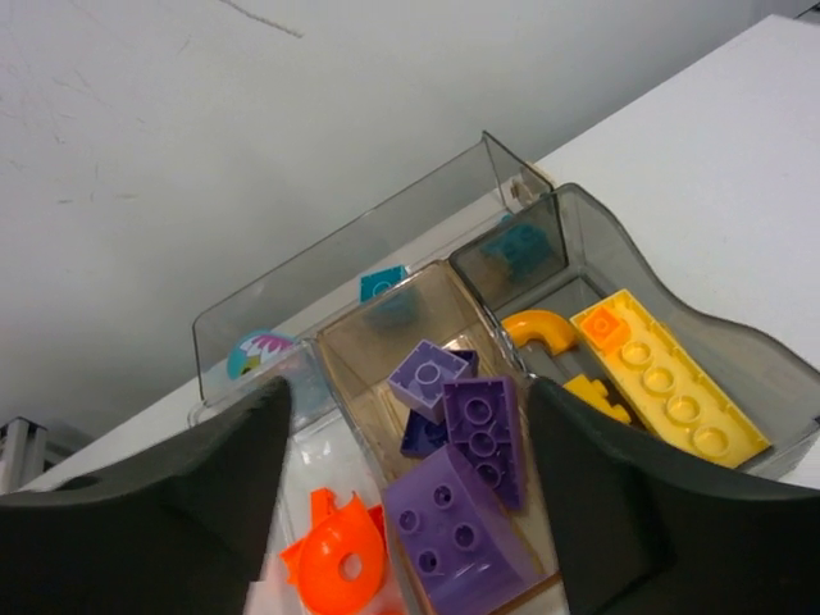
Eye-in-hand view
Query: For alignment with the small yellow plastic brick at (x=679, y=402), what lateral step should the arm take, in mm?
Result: 114mm to the right, more or less.
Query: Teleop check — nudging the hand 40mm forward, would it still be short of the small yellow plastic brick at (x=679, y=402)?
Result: no
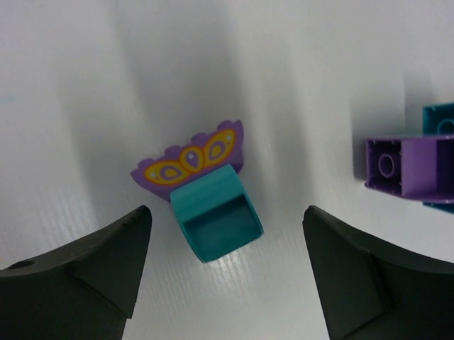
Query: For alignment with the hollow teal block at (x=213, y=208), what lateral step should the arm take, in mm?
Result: 6mm to the left, more or less.
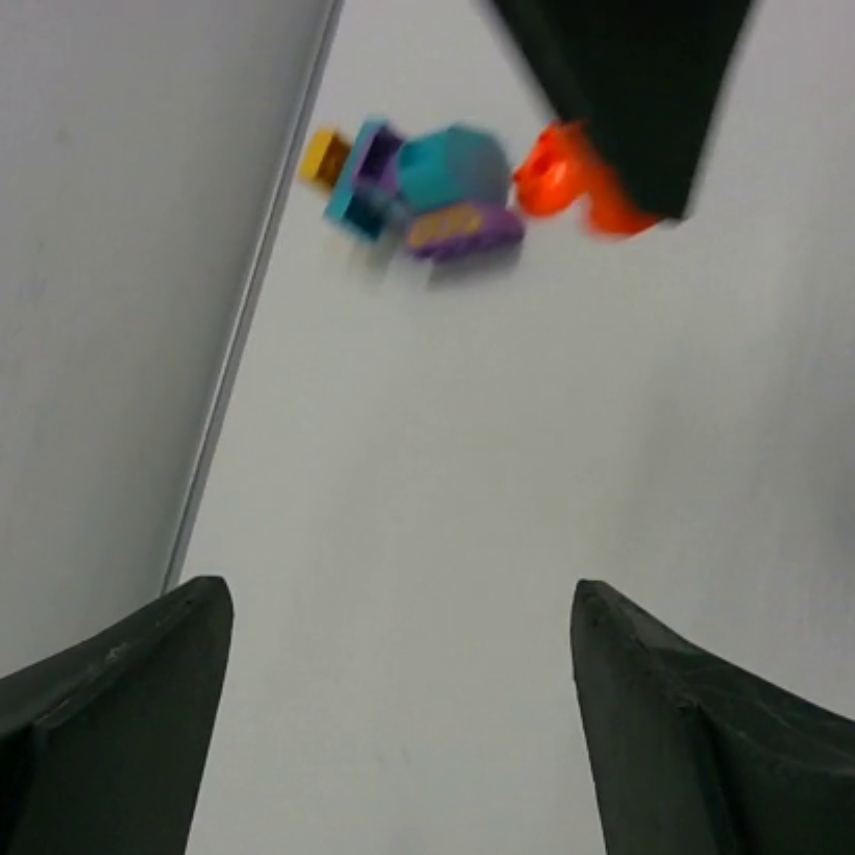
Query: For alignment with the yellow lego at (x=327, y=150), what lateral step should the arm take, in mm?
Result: 52mm to the left, more or less.
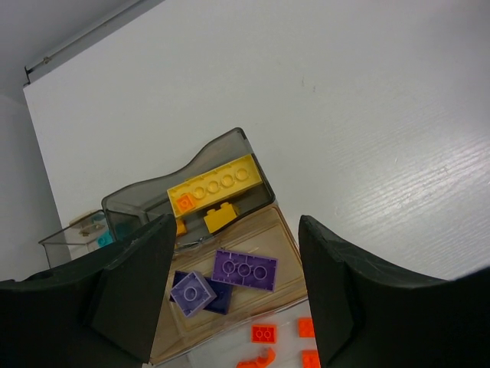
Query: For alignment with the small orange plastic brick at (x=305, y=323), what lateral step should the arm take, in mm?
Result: 62mm to the right, more or less.
